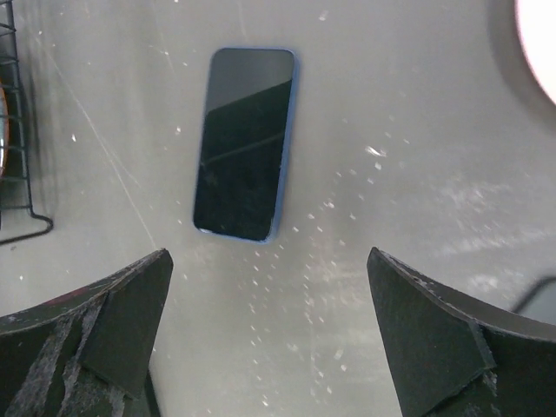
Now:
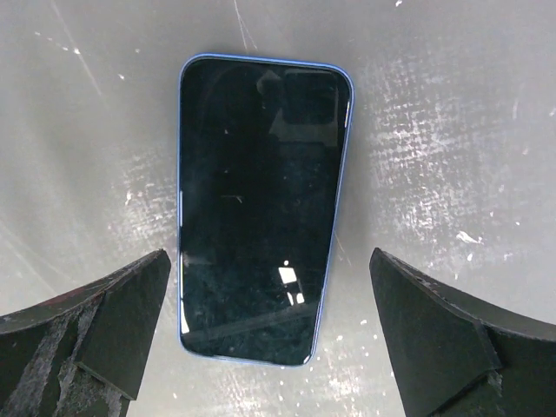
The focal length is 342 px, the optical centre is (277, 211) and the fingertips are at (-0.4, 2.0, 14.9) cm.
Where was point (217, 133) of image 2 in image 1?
[226, 93]
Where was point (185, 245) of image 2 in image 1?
[202, 156]
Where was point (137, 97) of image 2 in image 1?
[191, 75]
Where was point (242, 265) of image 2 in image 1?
[232, 167]
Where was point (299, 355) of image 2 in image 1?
[263, 232]
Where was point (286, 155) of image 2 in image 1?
[260, 100]
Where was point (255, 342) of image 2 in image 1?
[237, 222]
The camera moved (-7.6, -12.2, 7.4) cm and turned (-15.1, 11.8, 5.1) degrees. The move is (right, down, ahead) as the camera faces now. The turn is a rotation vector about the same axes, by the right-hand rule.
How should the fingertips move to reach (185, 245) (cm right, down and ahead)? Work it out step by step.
In image 1: (202, 156)
Lens distortion: small
With the camera's turn undone = (202, 156) rotated by (15.1, -11.8, -5.1) degrees = (103, 60)
Parallax in y = 60 - 245 = -185 px
Pixels from centre = 60 - 211 = -151 px
Depth = (focal length * move down - pixels from centre * move ahead) / parallax = (342 * (-12.2) - (-151) * 7.4) / (-185) = (-4172.4 - (-1117.4)) / (-185) = -3055 / (-185) = 16.5 cm
Right of the camera = (x - centre x) * depth / focal length = (185 - 277) * 16.5 / 342 = -4.4 cm
Down from the camera = (y - centre y) * depth / focal length = (245 - 211) * 16.5 / 342 = 1.6 cm
From the fingertips = (right, down, depth) - fingertips = (-4.4, 1.6, 16.5) - (-0.4, 2.0, 14.9) = (-4.0, -0.4, 1.6) cm
Is that point where the fingertips would close? maybe
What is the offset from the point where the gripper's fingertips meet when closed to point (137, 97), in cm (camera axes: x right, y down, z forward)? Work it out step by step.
In image 1: (191, 75)
Lens distortion: small
With the camera's turn undone = (191, 75) rotated by (15.1, -11.8, -5.1) degrees = (68, -50)
Parallax in y = -50 - 97 = -147 px
Pixels from centre = -50 - 211 = -261 px
Depth = (focal length * move down - pixels from centre * move ahead) / parallax = (342 * (-12.2) - (-261) * 7.4) / (-147) = (-4172.4 - (-1931.4)) / (-147) = -2241 / (-147) = 15.2 cm
Right of the camera = (x - centre x) * depth / focal length = (137 - 277) * 15.2 / 342 = -6.2 cm
Down from the camera = (y - centre y) * depth / focal length = (97 - 211) * 15.2 / 342 = -5.1 cm
From the fingertips = (right, down, depth) - fingertips = (-6.2, -5.1, 15.2) - (-0.4, 2.0, 14.9) = (-5.8, -7.1, 0.3) cm
Is that point where the fingertips would close? no
